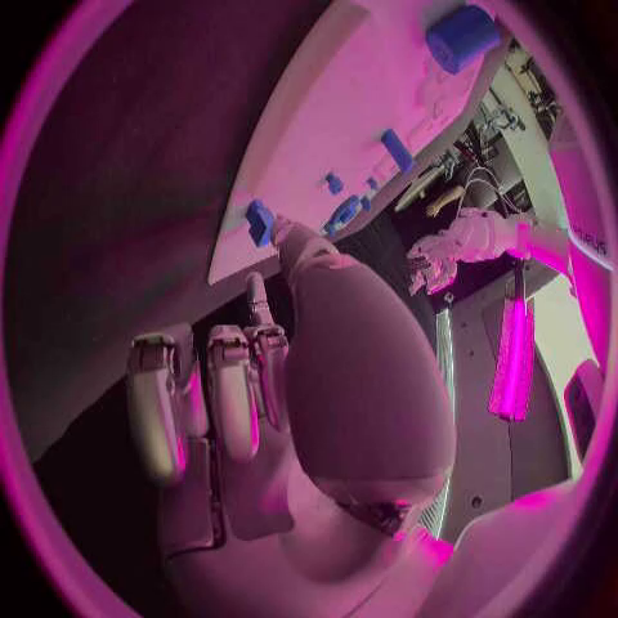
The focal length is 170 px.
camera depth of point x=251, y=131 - 8 cm
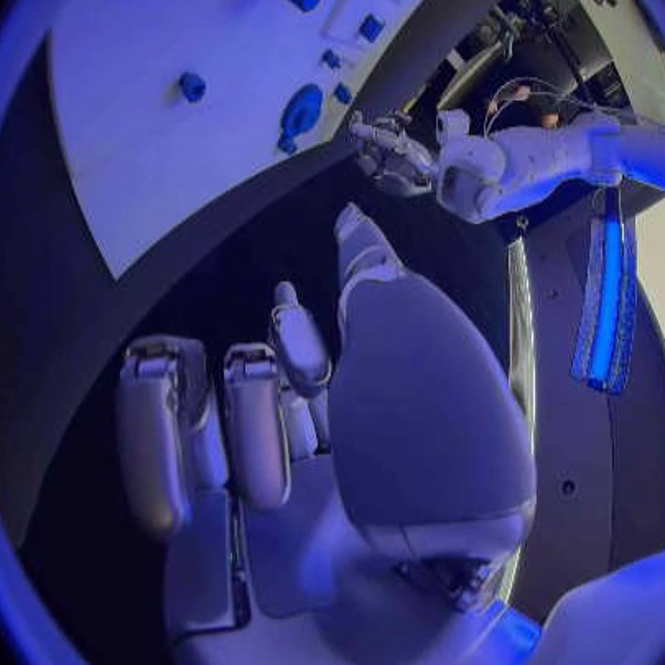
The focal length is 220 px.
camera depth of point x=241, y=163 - 22 cm
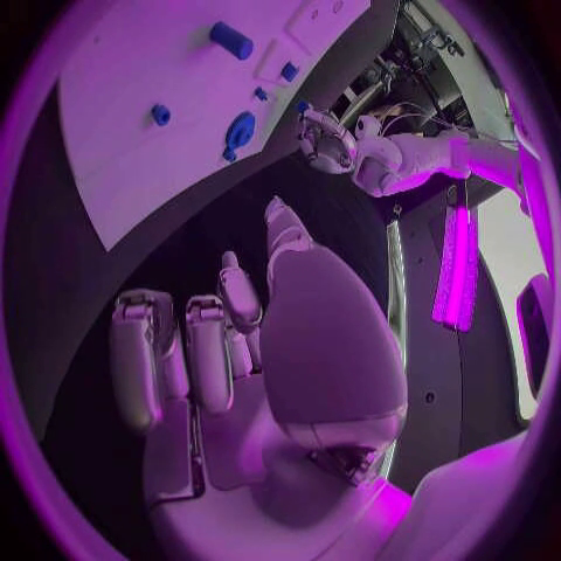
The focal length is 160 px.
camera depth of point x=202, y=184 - 27 cm
